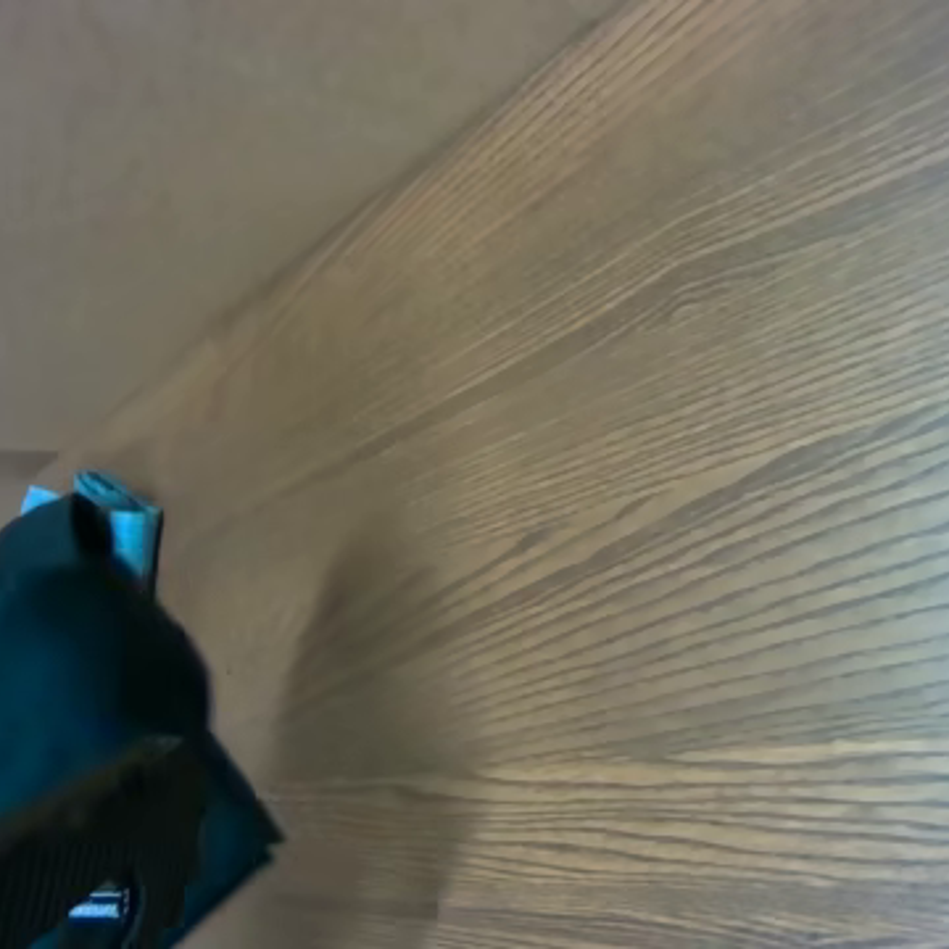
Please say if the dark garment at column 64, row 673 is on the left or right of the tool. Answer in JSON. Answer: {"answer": "left"}
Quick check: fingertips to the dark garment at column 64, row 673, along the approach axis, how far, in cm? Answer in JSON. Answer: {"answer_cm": 20.9}
